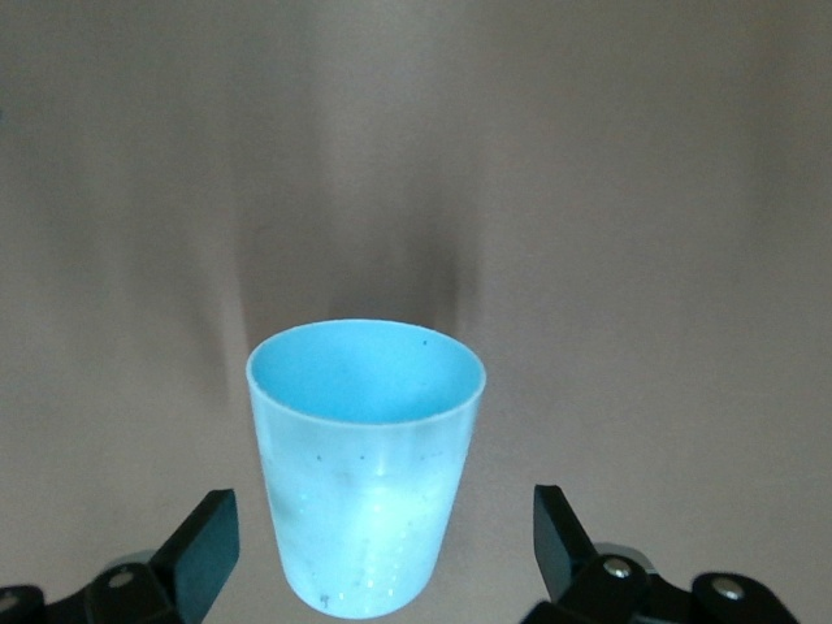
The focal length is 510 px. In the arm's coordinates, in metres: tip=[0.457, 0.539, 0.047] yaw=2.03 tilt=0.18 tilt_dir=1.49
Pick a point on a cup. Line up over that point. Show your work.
Cup: pixel (364, 442)
Going straight down, the gripper lands at: (386, 497)
Offset right in the image ≈ -0.007 m
Offset up in the image ≈ 0.034 m
Image right, in the arm's axes = (cos(yaw), sin(yaw)) = (cos(2.03), sin(2.03)) = (-0.443, 0.896)
Image up, in the arm's axes = (-sin(yaw), cos(yaw)) = (-0.896, -0.443)
Move = offset right · image right + offset up · image up = -0.007 · (-0.443, 0.896) + 0.034 · (-0.896, -0.443) = (-0.027, -0.021) m
Goal = tip + move = (0.457, 0.539) + (-0.027, -0.021) = (0.430, 0.518) m
Length of the move = √((-0.027)² + (-0.021)²) = 0.034 m
Already lined up (within 0.02 m)? 0.034 ≥ 0.02, so no
